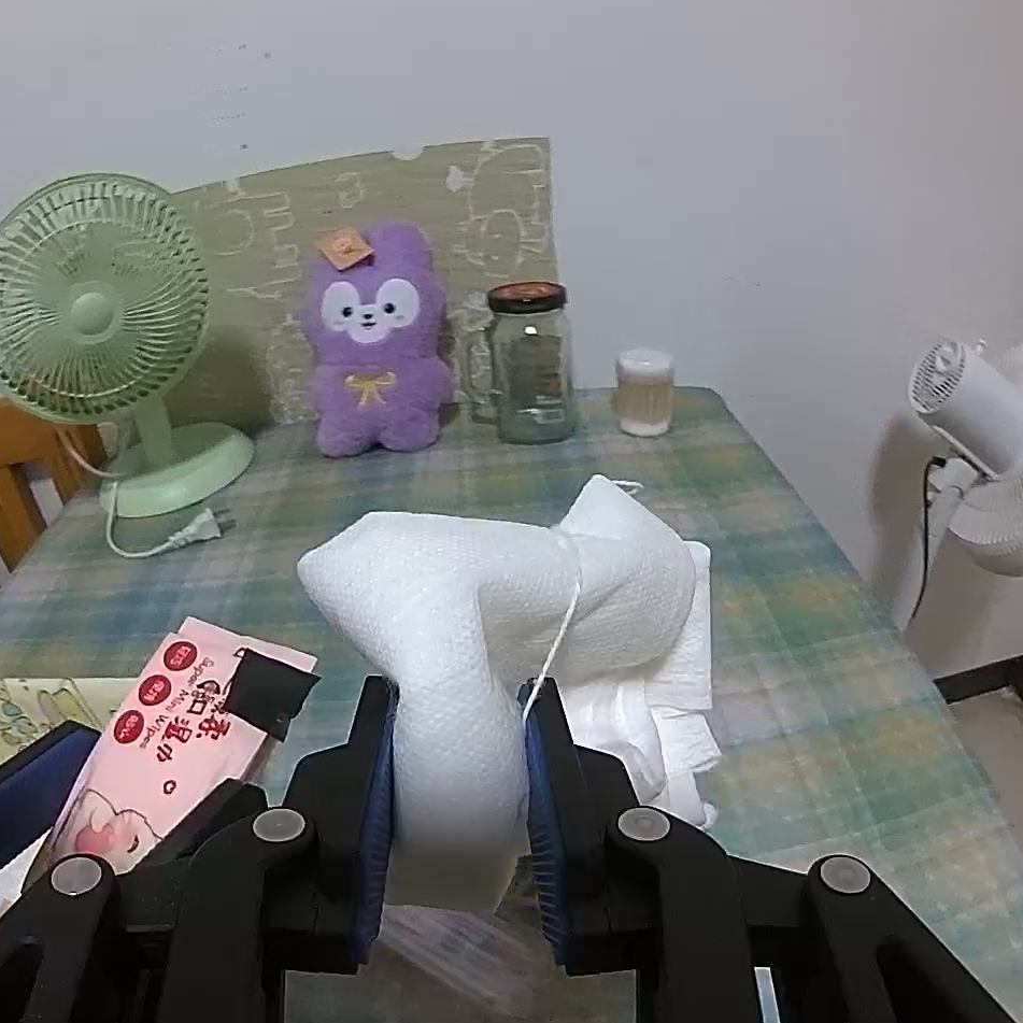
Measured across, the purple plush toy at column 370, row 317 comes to 122 millimeters.
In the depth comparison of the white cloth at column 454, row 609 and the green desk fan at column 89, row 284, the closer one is the white cloth.
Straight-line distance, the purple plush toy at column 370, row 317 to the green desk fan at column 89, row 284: 256 millimeters.
